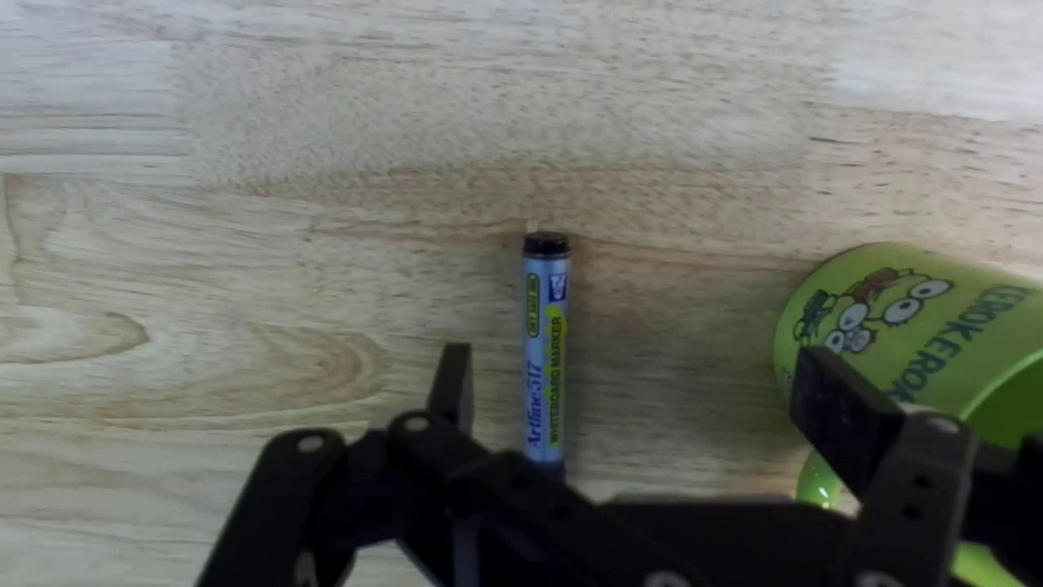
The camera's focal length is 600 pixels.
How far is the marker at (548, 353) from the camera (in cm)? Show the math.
True size ≈ 1.5 cm
Opposite edges: (525, 353), (565, 353)
Size in the image = 565 − 525 = 40 px
Distance from the camera = focal length × true size / size in the image = 600 × 1.5 / 40 = 22.5 cm
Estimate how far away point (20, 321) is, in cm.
23.6
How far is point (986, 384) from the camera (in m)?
0.14
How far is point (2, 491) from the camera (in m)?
0.26
